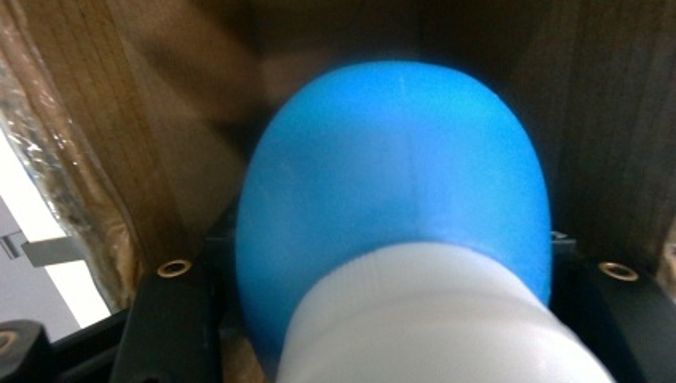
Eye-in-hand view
the spot at pixel 40,222 depth value ... 9.9 inches
Euclidean the spot at pixel 27,251–the spot at pixel 7,249 ... 0.9 inches
dist the spot at pixel 37,201 to the spot at pixel 56,307 ... 4.1 inches
